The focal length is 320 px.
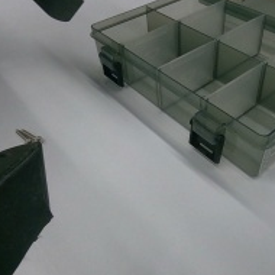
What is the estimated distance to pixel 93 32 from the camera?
0.286 m

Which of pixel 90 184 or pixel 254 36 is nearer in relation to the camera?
pixel 90 184

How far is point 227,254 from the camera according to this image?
17.1 cm

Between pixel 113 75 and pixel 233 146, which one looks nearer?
pixel 233 146

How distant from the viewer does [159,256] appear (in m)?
0.175

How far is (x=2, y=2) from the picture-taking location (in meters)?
0.452

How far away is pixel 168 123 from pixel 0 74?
18.2 centimetres

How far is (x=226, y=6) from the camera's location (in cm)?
30.5

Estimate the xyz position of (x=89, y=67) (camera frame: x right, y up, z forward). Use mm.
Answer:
(-47, 69, 317)

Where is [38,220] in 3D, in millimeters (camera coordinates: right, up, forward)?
(-27, -23, 89)

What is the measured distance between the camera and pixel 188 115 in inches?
8.87

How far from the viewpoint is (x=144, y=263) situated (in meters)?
0.174

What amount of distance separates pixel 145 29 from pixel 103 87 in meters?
0.083

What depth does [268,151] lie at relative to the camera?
0.595 feet

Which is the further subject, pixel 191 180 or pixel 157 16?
pixel 157 16

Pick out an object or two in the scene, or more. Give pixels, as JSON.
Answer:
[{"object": "screw", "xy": [29, 135]}]

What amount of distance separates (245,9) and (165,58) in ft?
0.296

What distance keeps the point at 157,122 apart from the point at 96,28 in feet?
0.360
